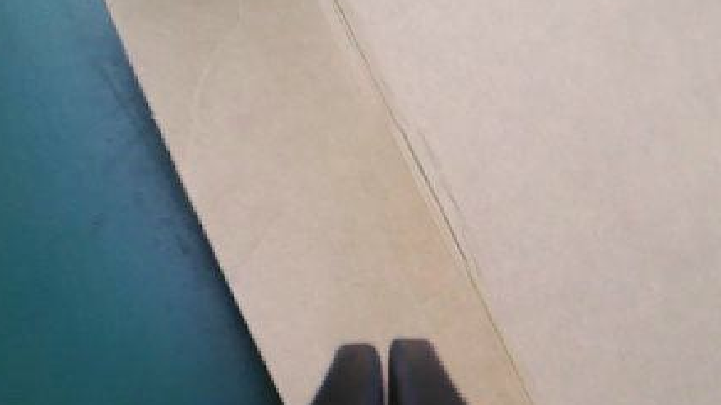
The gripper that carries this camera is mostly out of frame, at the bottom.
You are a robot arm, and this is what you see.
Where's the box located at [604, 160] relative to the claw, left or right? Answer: right
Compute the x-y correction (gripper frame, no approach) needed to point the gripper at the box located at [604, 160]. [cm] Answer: right: 9.7 / down: 4.4
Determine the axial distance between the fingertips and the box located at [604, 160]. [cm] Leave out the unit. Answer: 23.4
